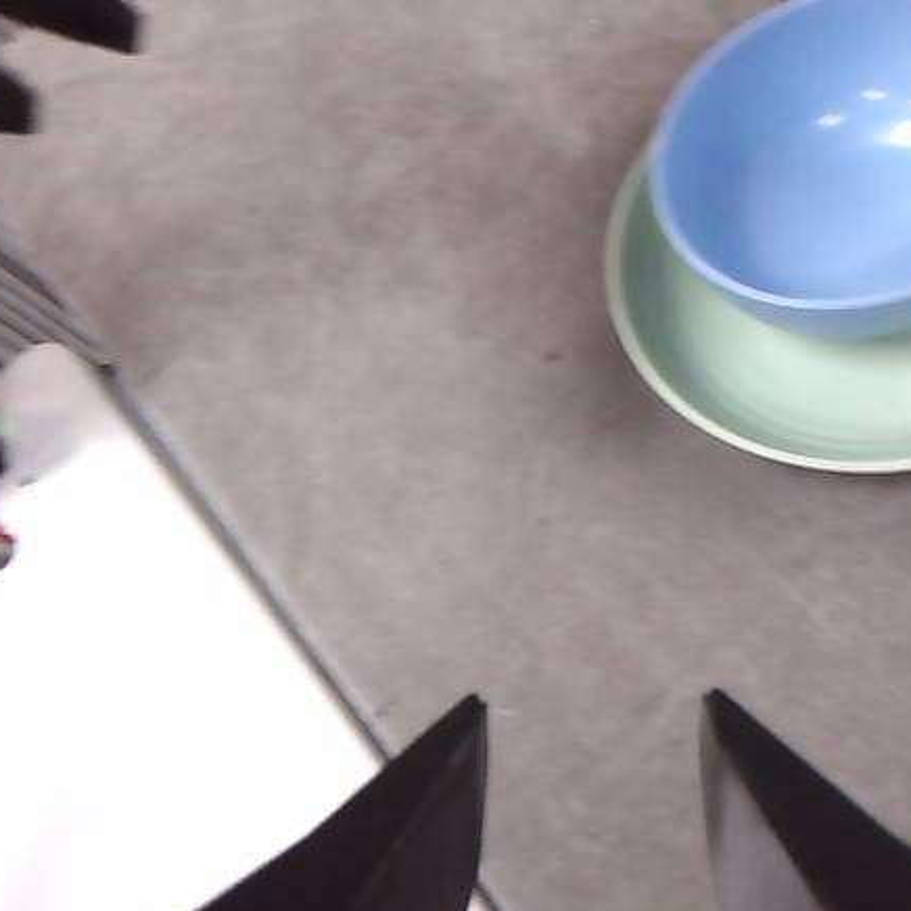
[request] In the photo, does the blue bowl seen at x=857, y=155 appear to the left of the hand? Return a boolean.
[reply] false
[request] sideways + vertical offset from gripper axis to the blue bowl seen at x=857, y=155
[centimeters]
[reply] It's 10.4 centimeters right and 6.3 centimeters up in the gripper's frame.
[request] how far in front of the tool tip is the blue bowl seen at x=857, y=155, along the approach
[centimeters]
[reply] About 28.8 centimeters, forward only.
